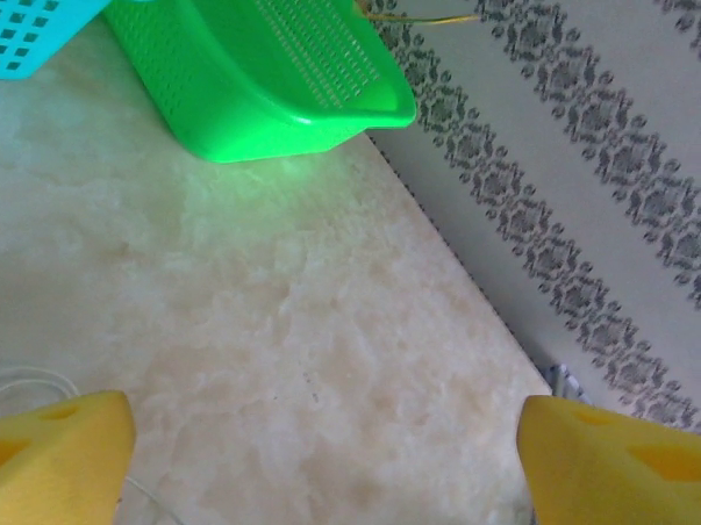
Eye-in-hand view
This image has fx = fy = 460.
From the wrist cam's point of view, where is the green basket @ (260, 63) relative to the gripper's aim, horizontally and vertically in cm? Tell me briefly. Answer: 6.7 centimetres to the left and 3.9 centimetres up.
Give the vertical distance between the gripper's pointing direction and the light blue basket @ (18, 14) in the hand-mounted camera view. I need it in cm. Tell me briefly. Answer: Estimate: 7.9 centimetres up.
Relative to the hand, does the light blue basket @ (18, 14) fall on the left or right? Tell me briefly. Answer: Should be left.
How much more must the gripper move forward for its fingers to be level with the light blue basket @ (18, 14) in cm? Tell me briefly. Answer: 17.9 centimetres.
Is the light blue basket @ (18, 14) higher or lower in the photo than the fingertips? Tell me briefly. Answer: The light blue basket @ (18, 14) is higher in the photo.
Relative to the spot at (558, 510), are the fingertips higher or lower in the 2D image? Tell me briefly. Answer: The fingertips are higher in the 2D image.
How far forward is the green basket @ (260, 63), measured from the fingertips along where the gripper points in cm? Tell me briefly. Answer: That'd be 44.0 centimetres.
